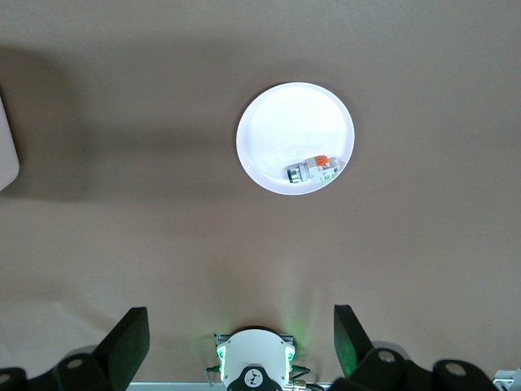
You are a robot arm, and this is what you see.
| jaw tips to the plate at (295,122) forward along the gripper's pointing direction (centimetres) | 35 |
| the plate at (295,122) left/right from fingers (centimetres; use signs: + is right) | 7 |
